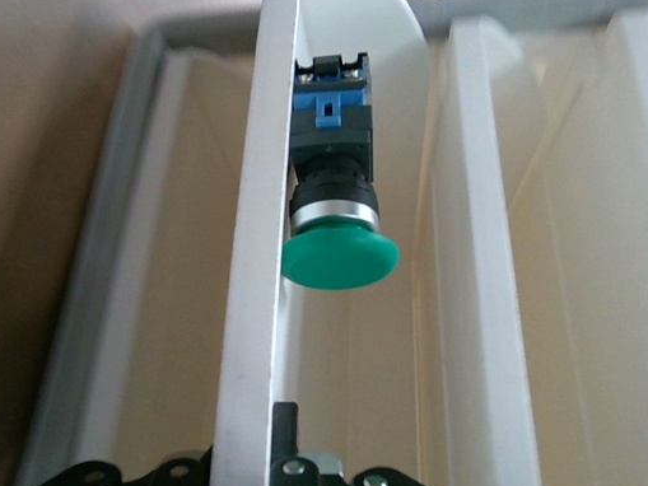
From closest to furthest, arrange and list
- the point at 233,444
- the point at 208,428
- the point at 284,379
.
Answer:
the point at 233,444 < the point at 208,428 < the point at 284,379

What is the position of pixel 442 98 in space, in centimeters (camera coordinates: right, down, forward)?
(5.2, -6.4, 22.3)

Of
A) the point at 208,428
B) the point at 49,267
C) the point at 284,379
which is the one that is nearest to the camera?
the point at 49,267

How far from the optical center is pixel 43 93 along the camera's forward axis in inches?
6.50

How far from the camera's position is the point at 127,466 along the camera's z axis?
162 millimetres

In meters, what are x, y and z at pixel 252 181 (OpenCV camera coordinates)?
(-0.019, -0.016, 0.129)

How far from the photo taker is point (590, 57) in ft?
0.733

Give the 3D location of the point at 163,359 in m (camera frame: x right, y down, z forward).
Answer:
(-0.061, 0.044, 0.183)

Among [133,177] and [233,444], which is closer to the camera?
[233,444]

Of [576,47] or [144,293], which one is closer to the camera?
[144,293]

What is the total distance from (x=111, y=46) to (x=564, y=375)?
25.5cm

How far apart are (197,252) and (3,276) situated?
0.075 m

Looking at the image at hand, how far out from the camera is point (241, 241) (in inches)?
4.81

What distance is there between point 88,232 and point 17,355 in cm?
5.4

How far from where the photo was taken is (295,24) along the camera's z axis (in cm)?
15.1

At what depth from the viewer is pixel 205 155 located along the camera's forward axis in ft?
0.732

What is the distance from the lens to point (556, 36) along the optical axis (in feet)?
0.726

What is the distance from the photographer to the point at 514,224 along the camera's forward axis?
0.300 metres

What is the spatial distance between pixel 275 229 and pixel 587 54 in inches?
7.11

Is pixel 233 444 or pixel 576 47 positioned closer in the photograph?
pixel 233 444

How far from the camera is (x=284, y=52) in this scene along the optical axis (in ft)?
0.481

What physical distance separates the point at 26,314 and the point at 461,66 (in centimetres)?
18.8

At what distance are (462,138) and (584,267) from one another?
0.090 meters
